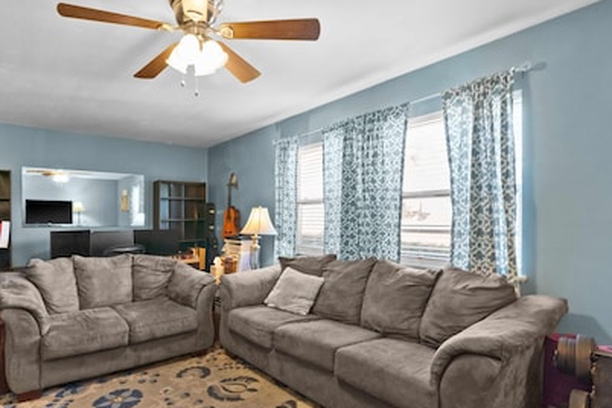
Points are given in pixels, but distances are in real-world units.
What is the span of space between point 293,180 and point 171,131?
6.52ft

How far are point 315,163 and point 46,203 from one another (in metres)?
3.62

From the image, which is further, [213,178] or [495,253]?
[213,178]

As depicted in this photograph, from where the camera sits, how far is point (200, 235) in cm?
598

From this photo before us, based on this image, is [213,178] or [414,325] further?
[213,178]

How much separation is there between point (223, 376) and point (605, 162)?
9.54ft

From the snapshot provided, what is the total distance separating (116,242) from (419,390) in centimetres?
417

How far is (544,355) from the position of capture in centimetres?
233

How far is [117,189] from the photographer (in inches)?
214

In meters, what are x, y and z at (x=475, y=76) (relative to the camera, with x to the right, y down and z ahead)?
(1.21, -0.92, 3.17)

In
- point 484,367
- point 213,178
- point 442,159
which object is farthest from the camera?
point 213,178

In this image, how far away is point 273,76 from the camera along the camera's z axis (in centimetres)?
351

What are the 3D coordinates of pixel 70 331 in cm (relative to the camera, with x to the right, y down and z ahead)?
(-176, 94, 248)

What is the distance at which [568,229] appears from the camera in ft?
8.84

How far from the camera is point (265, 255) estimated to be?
4.86 m

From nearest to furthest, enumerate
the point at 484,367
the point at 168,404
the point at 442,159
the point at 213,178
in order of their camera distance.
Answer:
1. the point at 484,367
2. the point at 168,404
3. the point at 442,159
4. the point at 213,178

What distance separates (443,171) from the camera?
3404mm

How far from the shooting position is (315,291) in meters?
3.29

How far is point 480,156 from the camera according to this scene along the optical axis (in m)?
3.00

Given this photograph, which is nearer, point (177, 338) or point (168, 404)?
point (168, 404)

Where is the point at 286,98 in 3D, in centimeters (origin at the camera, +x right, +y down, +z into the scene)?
(-25, -109, 411)

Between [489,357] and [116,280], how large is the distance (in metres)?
3.11

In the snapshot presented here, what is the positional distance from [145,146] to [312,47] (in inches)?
144
